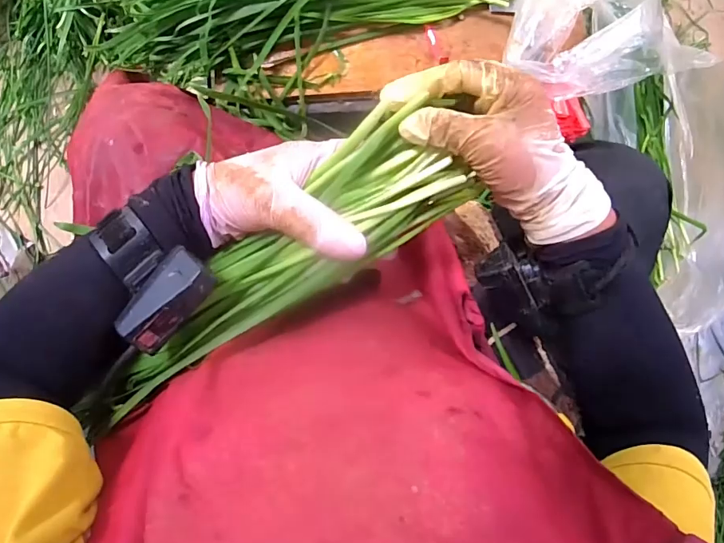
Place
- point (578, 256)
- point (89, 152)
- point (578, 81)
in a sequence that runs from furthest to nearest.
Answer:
point (578, 81) > point (89, 152) > point (578, 256)

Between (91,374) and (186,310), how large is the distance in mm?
97

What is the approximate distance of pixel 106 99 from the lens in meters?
0.407

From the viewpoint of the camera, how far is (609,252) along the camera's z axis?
0.278 meters

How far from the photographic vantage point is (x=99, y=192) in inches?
15.73

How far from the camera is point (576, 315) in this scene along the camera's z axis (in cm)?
30.1

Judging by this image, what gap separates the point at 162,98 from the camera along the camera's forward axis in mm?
434

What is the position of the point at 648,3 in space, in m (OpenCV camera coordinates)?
(0.378, -0.329, 0.484)

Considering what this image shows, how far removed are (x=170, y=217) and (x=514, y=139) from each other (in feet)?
0.716

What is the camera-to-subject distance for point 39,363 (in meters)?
0.261

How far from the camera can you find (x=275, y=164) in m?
0.308

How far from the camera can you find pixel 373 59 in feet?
1.853

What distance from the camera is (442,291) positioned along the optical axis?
0.383 m

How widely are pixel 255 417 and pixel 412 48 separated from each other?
48.8 centimetres

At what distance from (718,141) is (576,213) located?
23.05 inches

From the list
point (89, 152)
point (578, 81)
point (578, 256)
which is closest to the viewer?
point (578, 256)

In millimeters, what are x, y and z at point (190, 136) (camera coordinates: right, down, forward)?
(-158, -121, 420)

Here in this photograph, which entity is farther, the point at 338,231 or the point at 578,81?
the point at 578,81

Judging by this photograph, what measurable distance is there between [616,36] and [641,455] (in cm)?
44.3

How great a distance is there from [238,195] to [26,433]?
0.631ft

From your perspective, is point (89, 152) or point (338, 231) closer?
point (338, 231)

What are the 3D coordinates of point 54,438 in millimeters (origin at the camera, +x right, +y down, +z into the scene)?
(-159, 94, 211)

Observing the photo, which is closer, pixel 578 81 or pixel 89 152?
pixel 89 152
